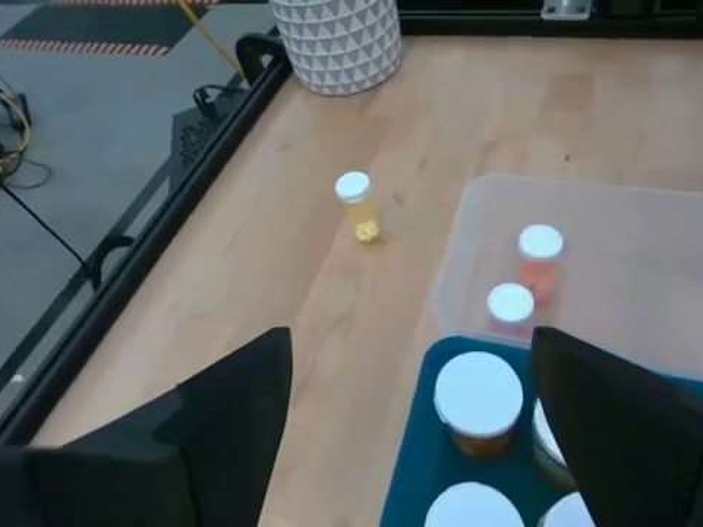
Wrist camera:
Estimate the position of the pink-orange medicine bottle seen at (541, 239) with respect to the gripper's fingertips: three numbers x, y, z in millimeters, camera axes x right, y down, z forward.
(96, -37, 187)
